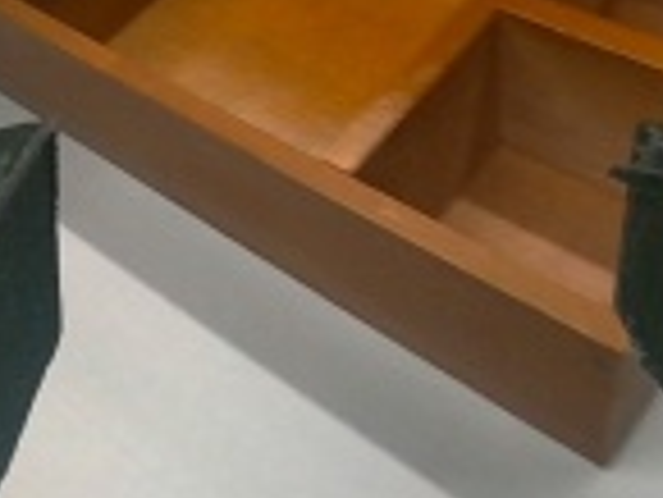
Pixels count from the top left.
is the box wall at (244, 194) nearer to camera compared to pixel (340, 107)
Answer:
yep
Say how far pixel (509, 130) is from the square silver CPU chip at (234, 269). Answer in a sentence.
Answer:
I can't find the square silver CPU chip in this picture.
